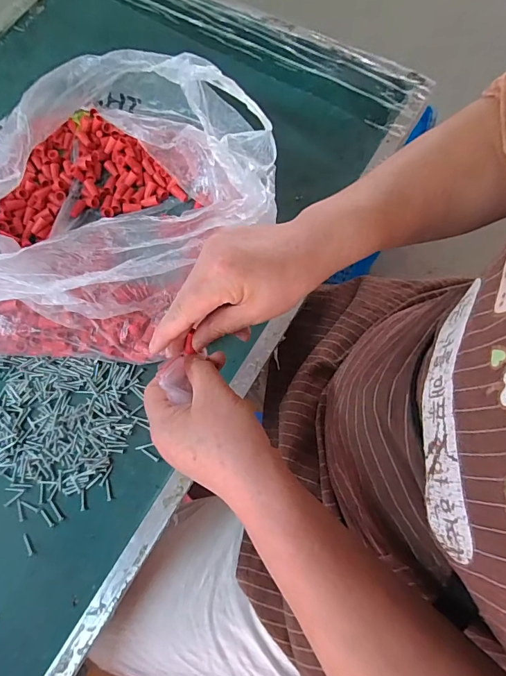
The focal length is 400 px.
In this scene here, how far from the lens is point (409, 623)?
0.23 meters

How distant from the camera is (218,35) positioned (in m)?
0.60

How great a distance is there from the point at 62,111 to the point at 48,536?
470mm

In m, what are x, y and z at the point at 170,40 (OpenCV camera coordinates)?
(-0.126, -0.438, 0.589)

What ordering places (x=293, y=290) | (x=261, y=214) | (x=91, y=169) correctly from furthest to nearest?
(x=91, y=169)
(x=261, y=214)
(x=293, y=290)

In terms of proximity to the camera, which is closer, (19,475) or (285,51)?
(19,475)

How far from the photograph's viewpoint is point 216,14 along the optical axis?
23.99 inches

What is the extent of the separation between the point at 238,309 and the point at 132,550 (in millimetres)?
248

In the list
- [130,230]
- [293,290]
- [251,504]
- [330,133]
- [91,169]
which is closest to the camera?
[251,504]

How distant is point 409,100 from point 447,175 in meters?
0.33

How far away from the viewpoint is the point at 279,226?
0.31 meters

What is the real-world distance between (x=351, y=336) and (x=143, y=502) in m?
0.27

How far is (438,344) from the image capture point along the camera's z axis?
0.28 metres

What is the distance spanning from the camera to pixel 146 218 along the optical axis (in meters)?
0.34

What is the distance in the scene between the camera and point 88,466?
0.38 metres

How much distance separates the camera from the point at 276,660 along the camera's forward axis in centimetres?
35.9

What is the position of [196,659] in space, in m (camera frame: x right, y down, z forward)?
(-0.054, 0.297, 0.366)

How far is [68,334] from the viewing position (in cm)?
39.1

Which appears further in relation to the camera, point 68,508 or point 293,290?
point 68,508

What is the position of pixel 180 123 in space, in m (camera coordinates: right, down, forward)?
(-0.092, -0.262, 0.490)

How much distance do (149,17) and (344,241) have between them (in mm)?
566

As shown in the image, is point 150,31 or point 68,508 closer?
point 68,508

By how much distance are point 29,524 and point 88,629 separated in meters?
0.10
